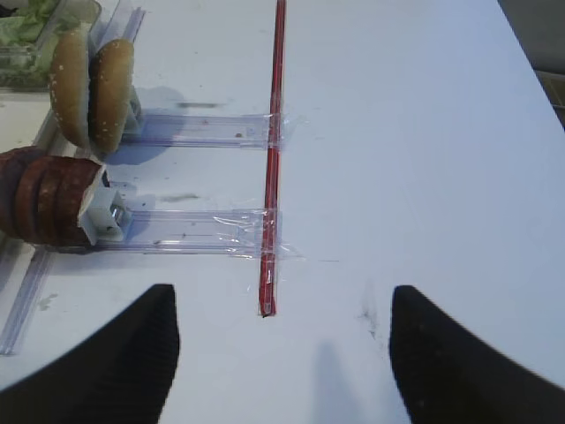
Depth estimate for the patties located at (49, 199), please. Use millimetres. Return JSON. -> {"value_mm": 283}
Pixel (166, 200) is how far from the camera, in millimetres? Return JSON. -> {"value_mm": 351}
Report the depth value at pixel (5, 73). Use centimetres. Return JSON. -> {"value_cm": 40.8}
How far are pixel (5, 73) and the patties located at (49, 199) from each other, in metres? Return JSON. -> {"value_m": 0.204}
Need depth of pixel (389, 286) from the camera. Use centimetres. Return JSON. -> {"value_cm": 30.6}
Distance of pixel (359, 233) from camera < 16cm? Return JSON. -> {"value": false}
